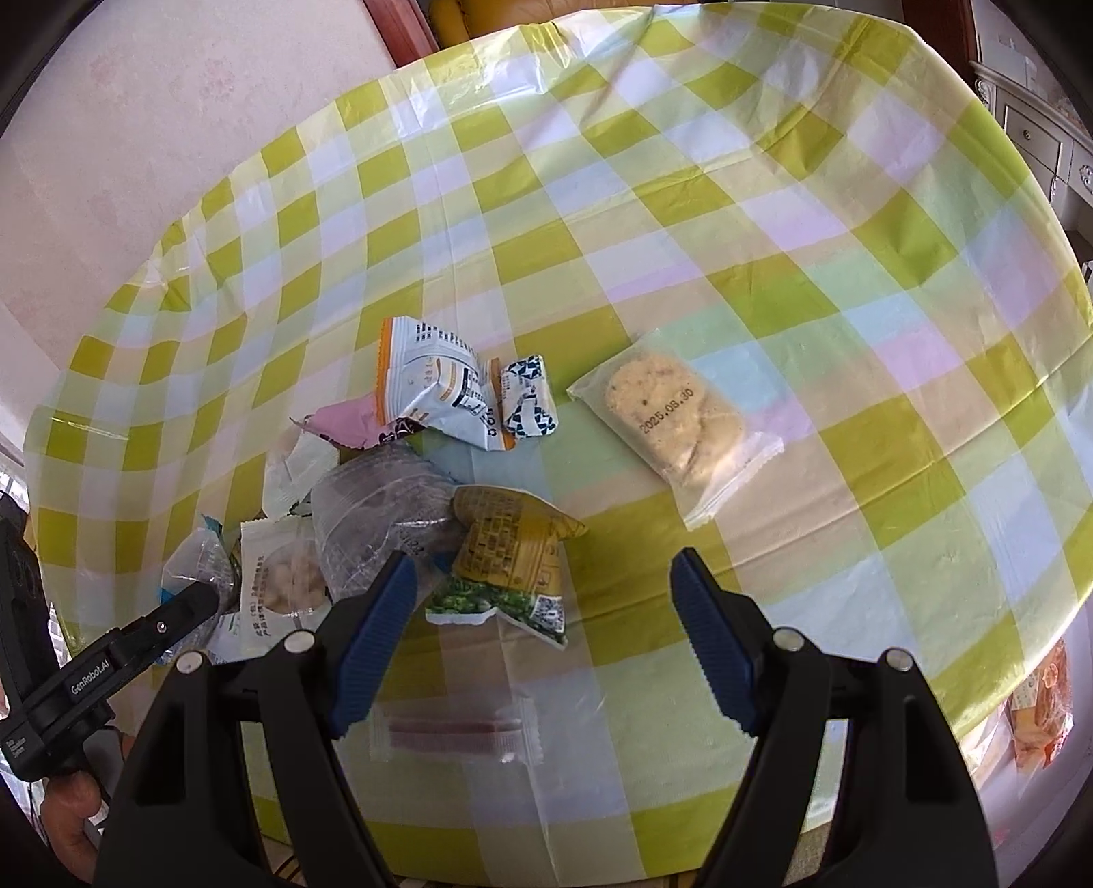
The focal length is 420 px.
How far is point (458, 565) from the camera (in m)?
0.13
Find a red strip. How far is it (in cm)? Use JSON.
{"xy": [453, 737], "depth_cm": 11.9}
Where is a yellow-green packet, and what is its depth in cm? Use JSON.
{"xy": [509, 559], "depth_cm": 12.4}
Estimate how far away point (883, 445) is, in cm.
13.4
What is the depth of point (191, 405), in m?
0.33
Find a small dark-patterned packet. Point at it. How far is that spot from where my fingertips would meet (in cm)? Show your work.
Where the fingertips would meet: pixel (548, 566), depth ≈ 12.9 cm
Small dark-patterned packet: pixel (527, 406), depth ≈ 17.9 cm
Ahead = object depth − fingertip depth = 17.9 − 12.9 = 5.0 cm
Right of the fingertips ≈ -0.8 cm
Down from the fingertips ≈ -5.5 cm
Straight-line distance = √(ahead² + right² + down²) = √(5.0² + (-0.8)² + (-5.5)²) = 7.5 cm
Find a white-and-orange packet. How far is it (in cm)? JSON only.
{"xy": [437, 382], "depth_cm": 16.8}
